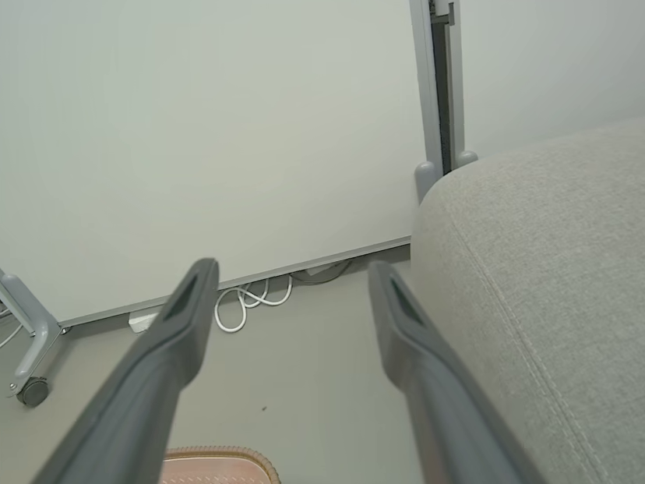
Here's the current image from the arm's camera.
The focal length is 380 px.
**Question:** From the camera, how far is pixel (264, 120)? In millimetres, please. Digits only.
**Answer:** 691

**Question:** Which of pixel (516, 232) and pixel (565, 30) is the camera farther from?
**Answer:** pixel (565, 30)

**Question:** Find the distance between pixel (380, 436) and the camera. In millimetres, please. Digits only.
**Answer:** 578

